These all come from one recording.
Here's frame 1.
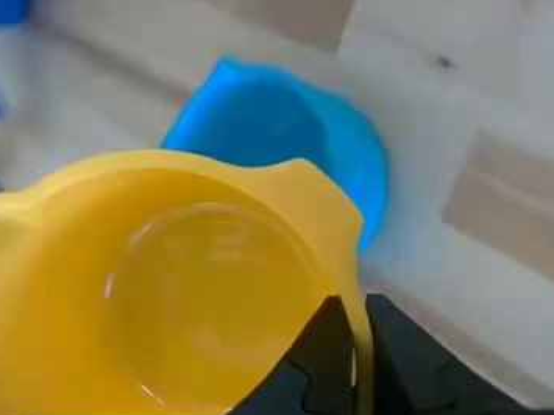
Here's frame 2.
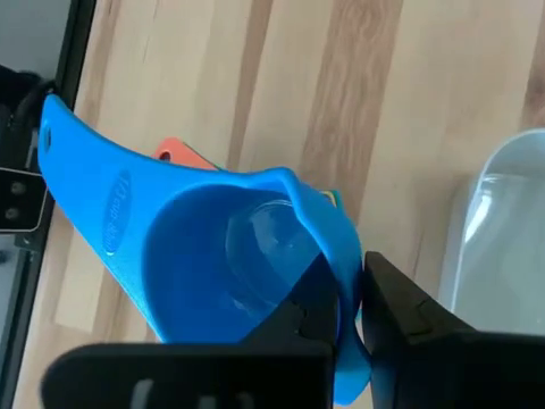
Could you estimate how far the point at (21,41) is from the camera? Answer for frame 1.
Approximately 36.7 cm
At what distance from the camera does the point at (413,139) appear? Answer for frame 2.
Approximately 23.4 cm
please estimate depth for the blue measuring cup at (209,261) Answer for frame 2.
Approximately 13.3 cm
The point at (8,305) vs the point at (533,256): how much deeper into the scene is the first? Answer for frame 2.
Approximately 9.4 cm
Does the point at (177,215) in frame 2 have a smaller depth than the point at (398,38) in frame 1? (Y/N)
Y
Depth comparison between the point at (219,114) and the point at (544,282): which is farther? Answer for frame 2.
The point at (219,114)
